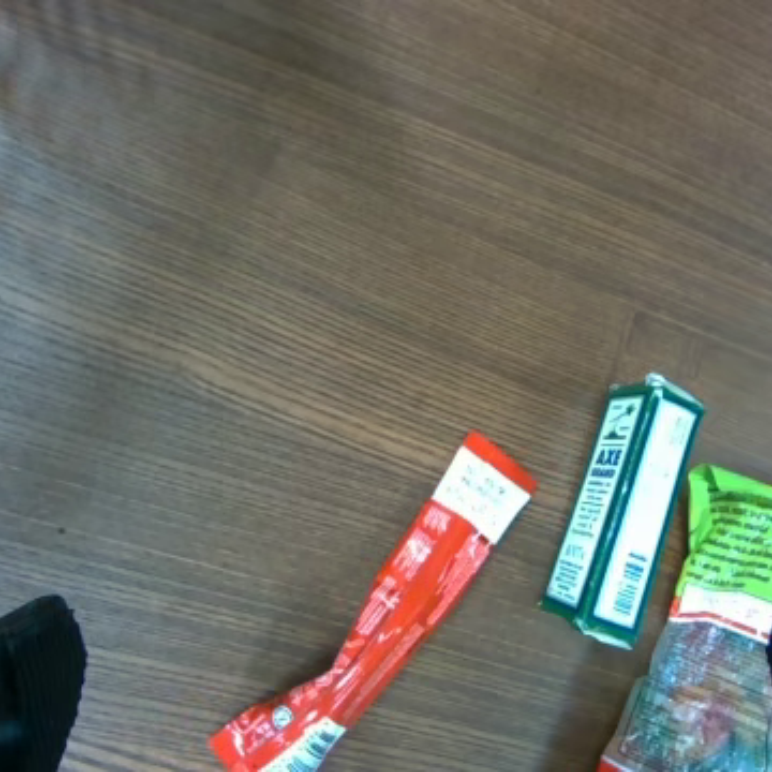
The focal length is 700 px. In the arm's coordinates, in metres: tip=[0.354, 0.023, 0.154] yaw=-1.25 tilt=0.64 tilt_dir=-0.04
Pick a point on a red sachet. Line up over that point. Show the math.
Red sachet: pixel (279, 738)
Where the gripper would land: (308, 539)
Offset right in the image ≈ -0.008 m
Offset up in the image ≈ -0.067 m
Image right, in the arm's axes = (cos(yaw), sin(yaw)) = (cos(-1.25), sin(-1.25)) = (0.315, -0.949)
Image up, in the arm's axes = (-sin(yaw), cos(yaw)) = (0.949, 0.315)
Move = offset right · image right + offset up · image up = -0.008 · (0.315, -0.949) + (-0.067) · (0.949, 0.315) = (-0.066, -0.014) m
Goal = tip + move = (0.354, 0.023) + (-0.066, -0.014) = (0.288, 0.009) m
Distance to move = √((-0.066)² + (-0.014)²) = 0.067 m
Lined up before the move (within 0.02 m)? 0.067 ≥ 0.02, so no
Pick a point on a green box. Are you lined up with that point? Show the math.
Green box: pixel (597, 590)
Where the gripper would land: (308, 539)
Offset right in the image ≈ 0.099 m
Offset up in the image ≈ -0.017 m
Image right, in the arm's axes = (cos(yaw), sin(yaw)) = (cos(-1.25), sin(-1.25)) = (0.315, -0.949)
Image up, in the arm's axes = (-sin(yaw), cos(yaw)) = (0.949, 0.315)
Move = offset right · image right + offset up · image up = 0.099 · (0.315, -0.949) + (-0.017) · (0.949, 0.315) = (0.015, -0.099) m
Goal = tip + move = (0.354, 0.023) + (0.015, -0.099) = (0.369, -0.076) m
Distance to move = √(0.015² + (-0.099)²) = 0.100 m
Lined up (within 0.02 m)? 0.100 ≥ 0.02, so no
